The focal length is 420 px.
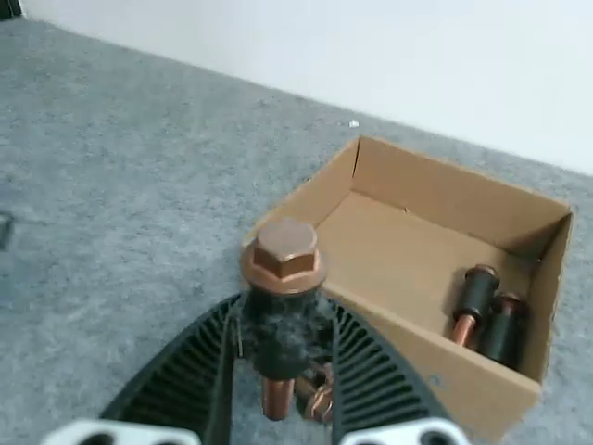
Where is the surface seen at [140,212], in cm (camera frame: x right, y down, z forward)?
(-12.5, -0.8, 31.4)

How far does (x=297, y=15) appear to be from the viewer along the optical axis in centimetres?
44.7

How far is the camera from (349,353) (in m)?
0.098

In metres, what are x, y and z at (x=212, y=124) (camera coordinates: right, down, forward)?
(-0.097, -0.100, 0.428)

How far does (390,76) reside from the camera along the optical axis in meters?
0.440

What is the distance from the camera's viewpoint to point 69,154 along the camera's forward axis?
0.367m

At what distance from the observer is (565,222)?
269 mm

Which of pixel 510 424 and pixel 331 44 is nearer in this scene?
pixel 510 424

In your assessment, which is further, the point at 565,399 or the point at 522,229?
the point at 522,229

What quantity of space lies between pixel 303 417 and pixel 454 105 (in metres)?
0.344

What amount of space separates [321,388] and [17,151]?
1.111ft

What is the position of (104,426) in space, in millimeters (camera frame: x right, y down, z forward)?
(-34, 34, 70)

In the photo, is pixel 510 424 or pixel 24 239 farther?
pixel 24 239

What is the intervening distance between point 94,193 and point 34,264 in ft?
0.258

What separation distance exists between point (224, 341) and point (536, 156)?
16.37 inches

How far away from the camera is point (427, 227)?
322mm

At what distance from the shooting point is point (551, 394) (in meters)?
0.224

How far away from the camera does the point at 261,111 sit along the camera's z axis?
18.10 inches

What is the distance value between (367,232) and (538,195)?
0.115 metres

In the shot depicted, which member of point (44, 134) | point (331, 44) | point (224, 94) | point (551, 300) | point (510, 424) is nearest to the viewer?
point (510, 424)

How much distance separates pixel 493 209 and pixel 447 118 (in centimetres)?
17.4

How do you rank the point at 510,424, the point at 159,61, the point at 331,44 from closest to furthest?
the point at 510,424 → the point at 331,44 → the point at 159,61

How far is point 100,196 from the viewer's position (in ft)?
1.068
